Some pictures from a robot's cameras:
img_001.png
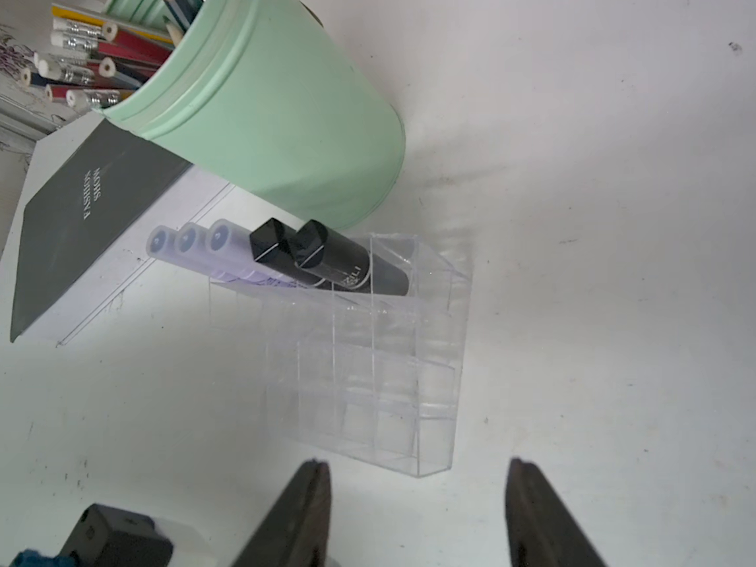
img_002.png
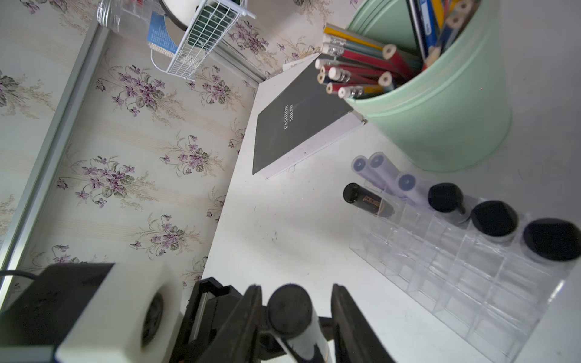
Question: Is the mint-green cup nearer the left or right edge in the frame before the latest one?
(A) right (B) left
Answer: B

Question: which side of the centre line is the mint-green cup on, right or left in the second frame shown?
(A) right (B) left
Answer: A

